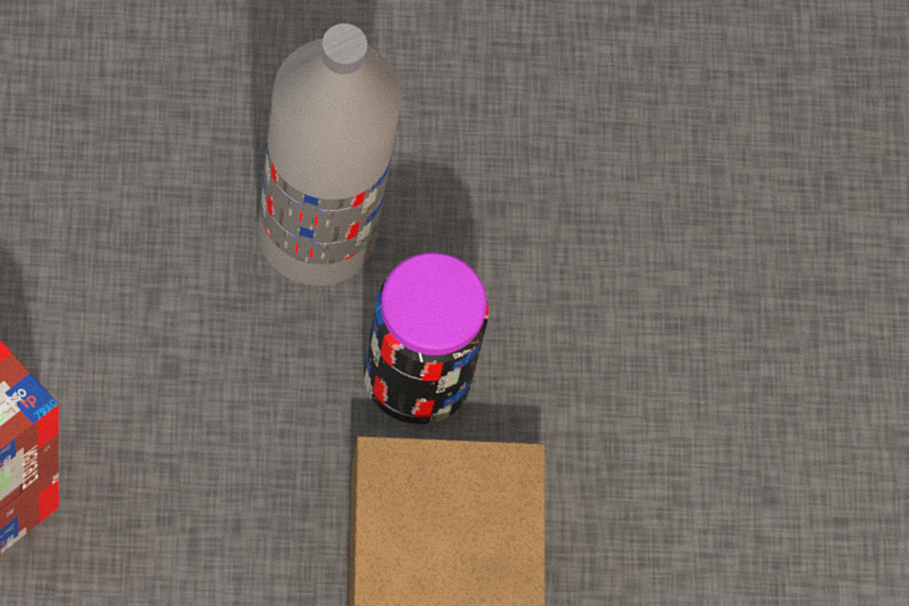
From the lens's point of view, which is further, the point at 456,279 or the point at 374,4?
the point at 374,4

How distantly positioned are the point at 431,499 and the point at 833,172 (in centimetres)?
43.3

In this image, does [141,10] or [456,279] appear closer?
[456,279]

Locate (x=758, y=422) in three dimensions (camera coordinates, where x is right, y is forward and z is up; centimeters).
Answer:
(22.3, 285.1, -8.8)

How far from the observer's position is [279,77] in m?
2.658

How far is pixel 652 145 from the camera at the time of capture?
2.930 meters

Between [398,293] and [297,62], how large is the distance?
0.595 ft

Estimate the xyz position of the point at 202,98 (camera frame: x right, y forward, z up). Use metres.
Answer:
(-0.189, 2.910, 0.153)

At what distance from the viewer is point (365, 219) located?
2.778 m

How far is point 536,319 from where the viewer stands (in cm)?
286.6

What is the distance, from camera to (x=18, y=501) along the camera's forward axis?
2.691m

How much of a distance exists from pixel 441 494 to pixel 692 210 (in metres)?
0.328

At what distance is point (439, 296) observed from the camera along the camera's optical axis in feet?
8.882

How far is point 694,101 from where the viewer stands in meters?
2.947

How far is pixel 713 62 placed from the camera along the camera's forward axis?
116.61 inches

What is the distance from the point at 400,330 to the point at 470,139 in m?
0.269
